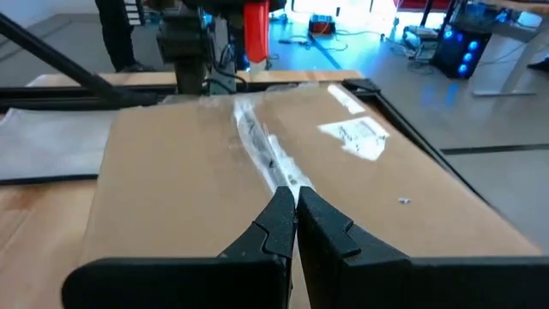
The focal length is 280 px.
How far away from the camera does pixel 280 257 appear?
0.189 feet

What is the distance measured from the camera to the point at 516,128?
2101 mm

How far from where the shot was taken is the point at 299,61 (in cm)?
302.8

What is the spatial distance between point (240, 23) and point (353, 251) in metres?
0.35

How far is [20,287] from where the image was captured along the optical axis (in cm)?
25.3

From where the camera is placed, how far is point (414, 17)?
3851 mm

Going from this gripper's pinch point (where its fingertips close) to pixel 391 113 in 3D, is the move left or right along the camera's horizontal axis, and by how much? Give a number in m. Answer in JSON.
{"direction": "right", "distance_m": 0.212}

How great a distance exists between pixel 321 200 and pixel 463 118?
8.488ft

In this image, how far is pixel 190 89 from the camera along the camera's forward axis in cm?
50.7

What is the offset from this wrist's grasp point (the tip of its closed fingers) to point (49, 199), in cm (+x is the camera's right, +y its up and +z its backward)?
(-28.2, -3.9, -22.8)

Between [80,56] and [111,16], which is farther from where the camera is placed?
[80,56]

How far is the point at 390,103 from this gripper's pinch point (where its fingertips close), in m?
0.51

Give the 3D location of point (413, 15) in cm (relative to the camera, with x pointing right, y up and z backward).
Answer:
(197.9, 190.7, -386.3)

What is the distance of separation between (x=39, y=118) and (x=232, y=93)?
13.33 inches

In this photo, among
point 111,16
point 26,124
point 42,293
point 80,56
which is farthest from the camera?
point 80,56

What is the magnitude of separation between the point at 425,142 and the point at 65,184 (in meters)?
0.52

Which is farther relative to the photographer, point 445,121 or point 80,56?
point 80,56

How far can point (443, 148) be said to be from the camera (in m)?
1.86

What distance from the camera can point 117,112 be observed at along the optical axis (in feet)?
1.67

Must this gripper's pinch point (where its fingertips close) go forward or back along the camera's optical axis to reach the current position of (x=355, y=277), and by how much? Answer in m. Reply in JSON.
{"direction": "back", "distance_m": 0.059}

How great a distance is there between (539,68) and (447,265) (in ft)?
13.61

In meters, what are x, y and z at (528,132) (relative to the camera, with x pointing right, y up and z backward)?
(1.903, 0.143, -2.049)

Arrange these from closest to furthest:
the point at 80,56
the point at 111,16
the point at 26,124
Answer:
the point at 26,124, the point at 111,16, the point at 80,56

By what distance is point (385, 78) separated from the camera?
278.1cm

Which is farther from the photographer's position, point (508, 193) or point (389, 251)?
point (508, 193)

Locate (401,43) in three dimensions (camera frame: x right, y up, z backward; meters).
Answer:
(1.729, 1.453, -3.721)

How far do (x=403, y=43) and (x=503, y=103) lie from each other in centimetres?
162.6
